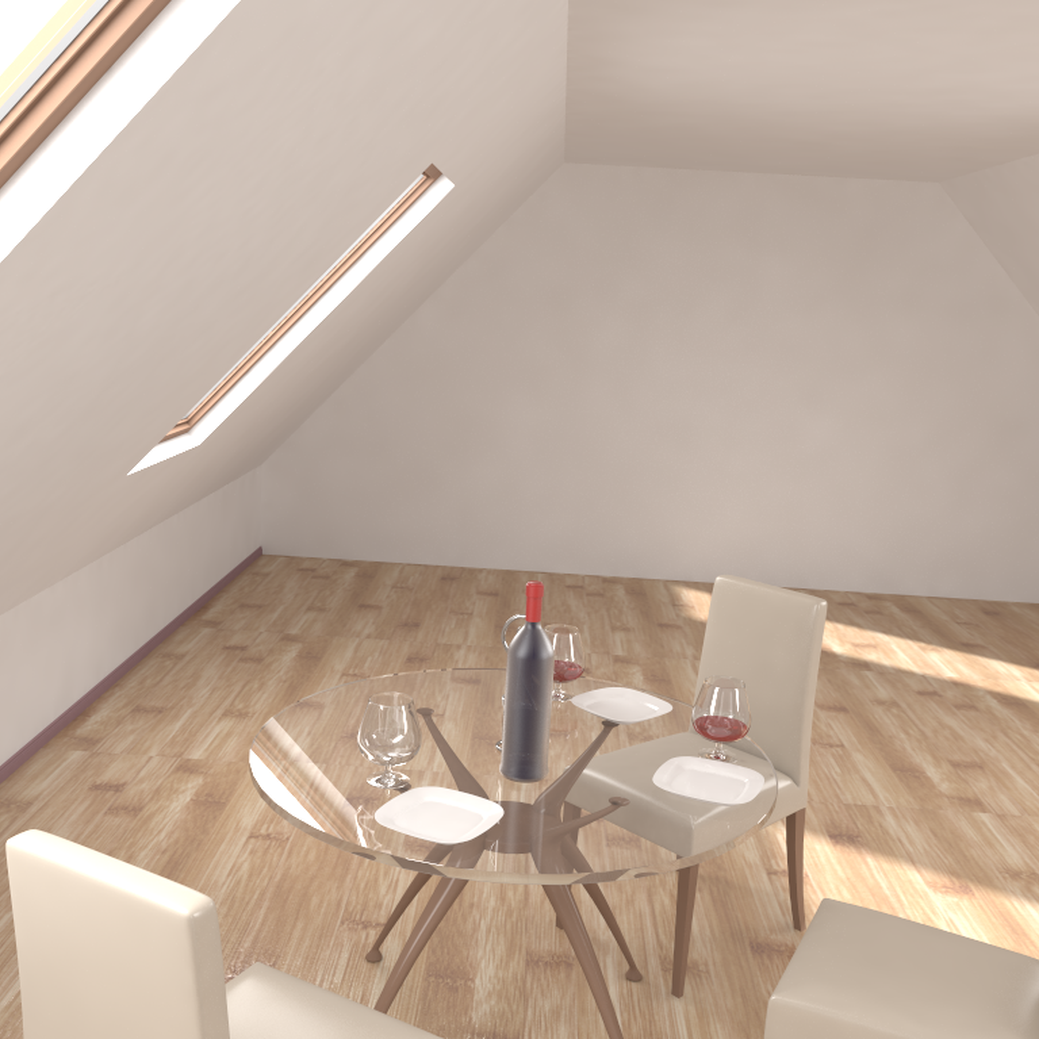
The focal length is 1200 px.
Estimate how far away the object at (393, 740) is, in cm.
255.0
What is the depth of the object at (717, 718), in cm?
278.8
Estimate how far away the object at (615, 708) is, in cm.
307.2
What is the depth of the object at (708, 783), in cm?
262.0
